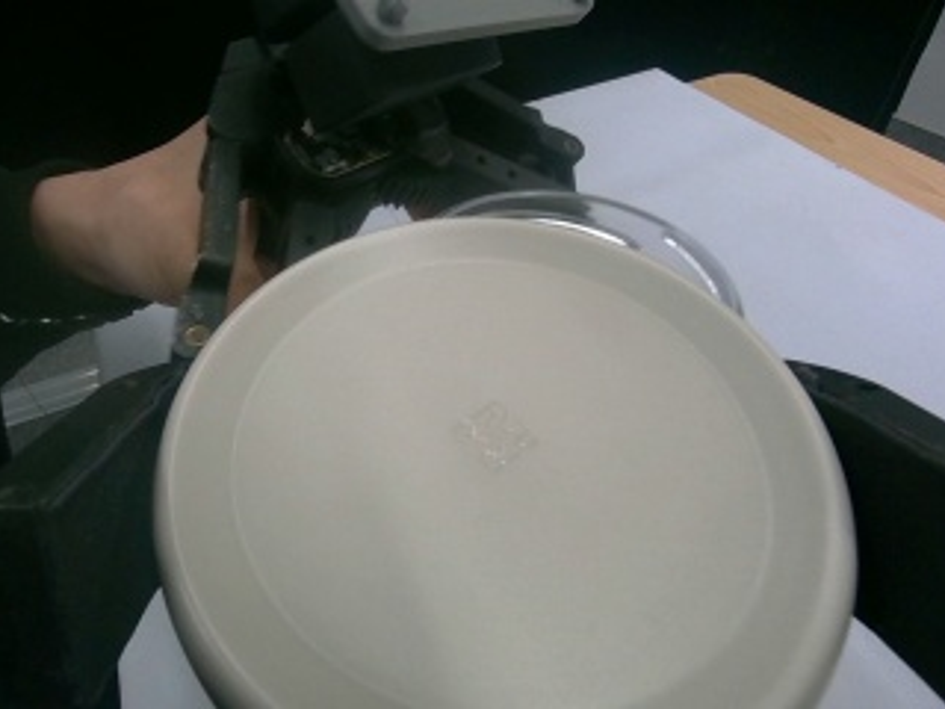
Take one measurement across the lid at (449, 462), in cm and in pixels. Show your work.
True size ≈ 7.7 cm
Opposite edges: (160, 462), (837, 462)
Size in the image = 837 - 160 = 677 px
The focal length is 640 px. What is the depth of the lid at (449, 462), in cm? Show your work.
Distance from the camera = focal length * true size / size in the image = 640 * 7.7 / 677 = 7.3 cm
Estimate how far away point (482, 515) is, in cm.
7.0
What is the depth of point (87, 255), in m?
0.23
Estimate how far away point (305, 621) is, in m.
0.06
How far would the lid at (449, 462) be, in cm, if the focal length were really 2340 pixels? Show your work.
Distance from the camera = focal length * true size / size in the image = 2340 * 7.7 / 677 = 26.6 cm
